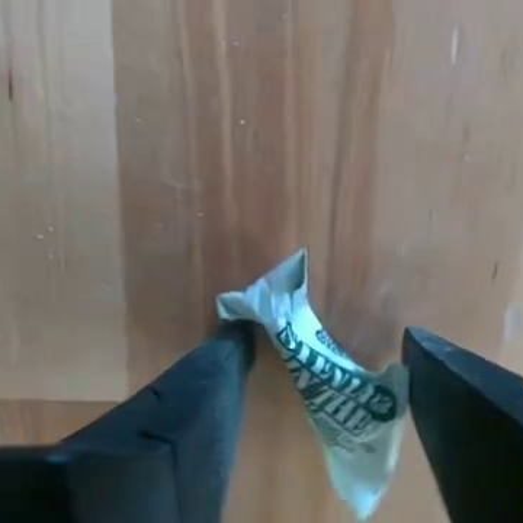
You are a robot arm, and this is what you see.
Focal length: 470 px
Q: How much left-right adjustment before the fingers are lined up with the packet at (355, 398)? Roughly is fine.
A: Right 3 mm.
